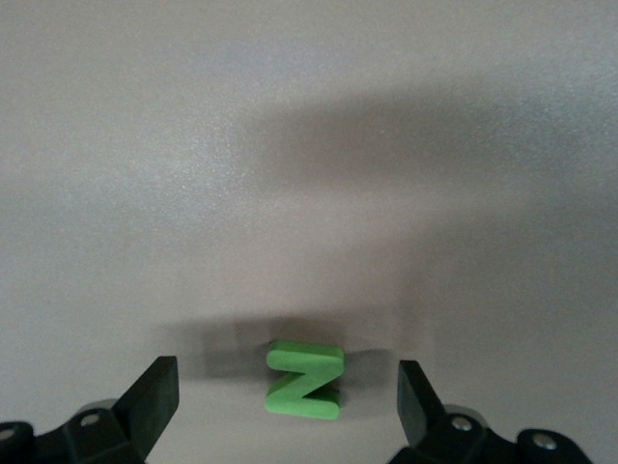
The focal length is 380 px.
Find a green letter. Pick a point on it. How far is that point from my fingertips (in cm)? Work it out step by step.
Where the fingertips would meet: pixel (288, 377), depth ≈ 16.4 cm
Green letter: pixel (306, 380), depth ≈ 14.9 cm
Forward = object depth − fingertip depth = 14.9 − 16.4 = -1.5 cm
Right of the fingertips ≈ 0.8 cm
Down from the fingertips ≈ -0.5 cm
Total distance = √(forward² + right² + down²) = √((-1.5)² + 0.8² + (-0.5)²) = 1.8 cm
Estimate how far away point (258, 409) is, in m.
0.162
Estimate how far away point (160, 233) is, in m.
0.149
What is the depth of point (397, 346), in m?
0.152
